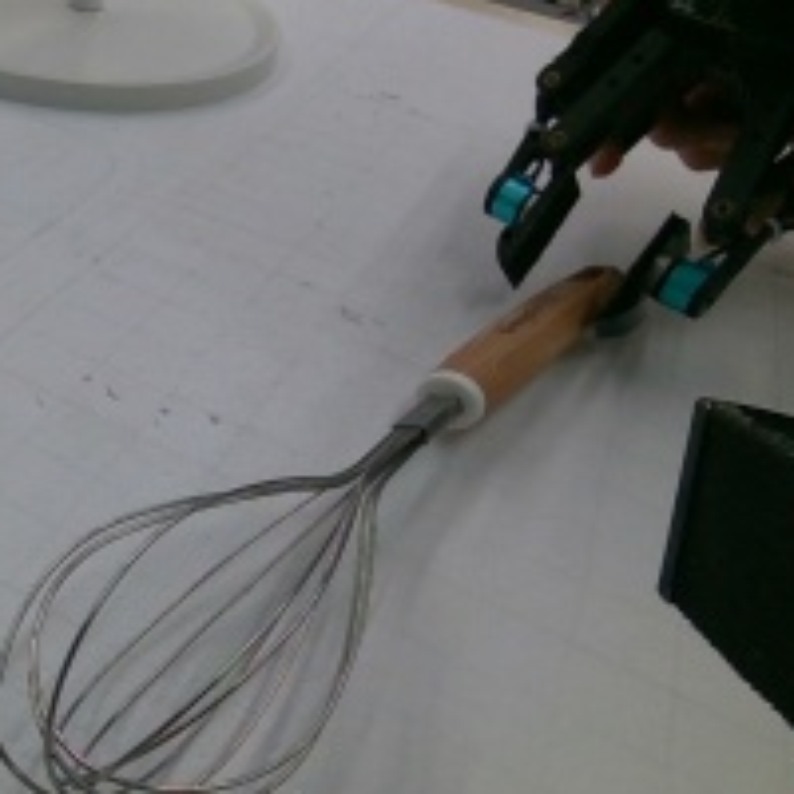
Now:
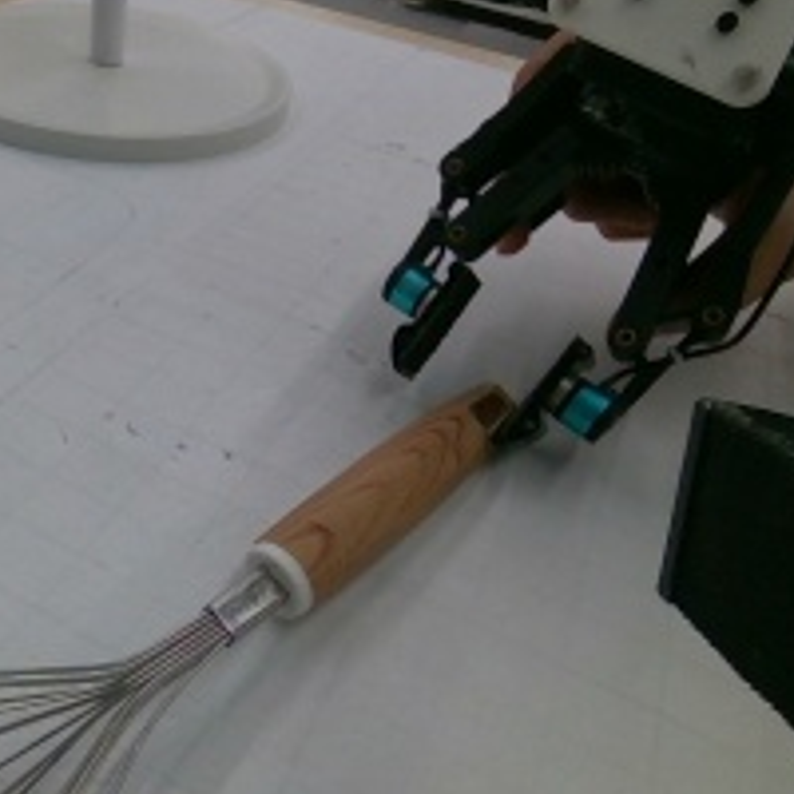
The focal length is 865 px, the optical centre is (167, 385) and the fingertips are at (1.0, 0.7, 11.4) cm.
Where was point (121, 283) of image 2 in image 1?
[101, 238]
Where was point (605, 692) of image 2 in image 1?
[617, 670]
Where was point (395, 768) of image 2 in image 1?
[394, 755]
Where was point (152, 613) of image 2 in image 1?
[130, 589]
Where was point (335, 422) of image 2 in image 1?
[329, 384]
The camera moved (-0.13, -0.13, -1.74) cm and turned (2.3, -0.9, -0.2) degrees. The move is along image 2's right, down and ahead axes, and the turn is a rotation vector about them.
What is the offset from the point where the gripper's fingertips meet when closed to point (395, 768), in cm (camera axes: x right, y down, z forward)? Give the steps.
In image 1: (394, 755)
Lens distortion: small
Without the rotation = (394, 755) rotated by (-2.3, 0.9, 0.2) degrees = (412, 799)
Parallax in y = 799 − 768 = 31 px
Pixels from centre = 799 − 385 = 414 px
Depth = (focal length × move down − pixels from centre × move ahead) ÷ parallax = (865 × (-0.13) − 414 × (-1.74)) ÷ 31 = (-112.45 − (-720.36)) ÷ 31 = 607.91 ÷ 31 = 19.6 cm
Right of the camera = (x − centre x) × depth ÷ focal length = (395 − 167) × 19.6 ÷ 865 = 5.2 cm
Down from the camera = (y − centre y) × depth ÷ focal length = (768 − 385) × 19.6 ÷ 865 = 8.7 cm
From the fingertips = (right, down, depth) − fingertips = (5.2, 8.7, 19.6) − (1.0, 0.7, 11.4) = (4.2, 8.0, 8.2) cm
If I closed now, would that point be between the fingertips? no
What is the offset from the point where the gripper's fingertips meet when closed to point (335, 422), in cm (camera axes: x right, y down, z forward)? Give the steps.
In image 1: (329, 384)
Lens distortion: small
Without the rotation = (329, 384) rotated by (-2.3, 0.9, 0.2) degrees = (343, 419)
Parallax in x = 343 − 335 = 8 px, too small to triangulate
Depth ≈ 28.3 cm
Right of the camera = (x − centre x) × depth ÷ focal length = (335 − 167) × 28.3 ÷ 865 = 5.5 cm
Down from the camera = (y − centre y) × depth ÷ focal length = (422 − 385) × 28.3 ÷ 865 = 1.2 cm
From the fingertips = (right, down, depth) − fingertips = (5.5, 1.2, 28.3) − (1.0, 0.7, 11.4) = (4.5, 0.5, 16.9) cm
If I closed now, would that point be between the fingertips? no
